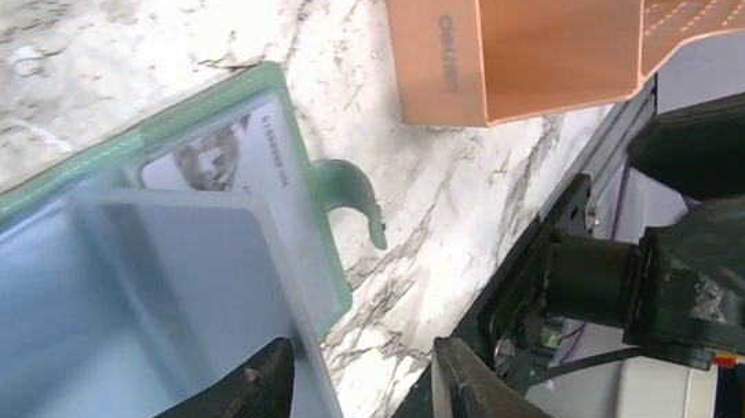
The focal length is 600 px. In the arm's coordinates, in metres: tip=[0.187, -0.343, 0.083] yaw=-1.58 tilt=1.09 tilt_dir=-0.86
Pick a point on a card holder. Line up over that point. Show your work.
Card holder: pixel (66, 310)
Spot straight below the gripper: (177, 302)
Gap right in the picture ≈ -0.036 m
Gap up in the picture ≈ 0.008 m
Picture right, in the arm's axes = (cos(yaw), sin(yaw)) = (cos(-1.58), sin(-1.58)) = (-0.009, -1.000)
Picture up, in the arm's axes = (-sin(yaw), cos(yaw)) = (1.000, -0.009)
Move = gap right * picture right + gap up * picture up = -0.036 * (-0.009, -1.000) + 0.008 * (1.000, -0.009) = (0.008, 0.036) m
Goal = tip + move = (0.187, -0.343) + (0.008, 0.036) = (0.195, -0.307) m
Length of the move = sqrt(0.008^2 + 0.036^2) = 0.037 m
Lined up to begin with (within 0.02 m)? 0.037 >= 0.02, so no
